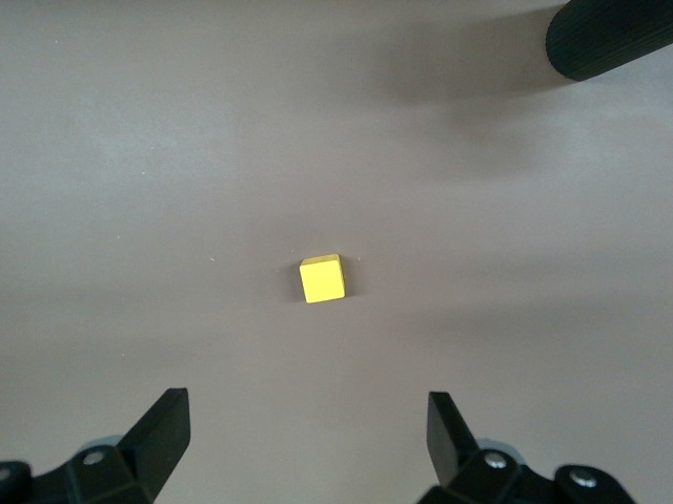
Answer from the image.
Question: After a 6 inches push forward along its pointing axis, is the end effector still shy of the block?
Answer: Yes.

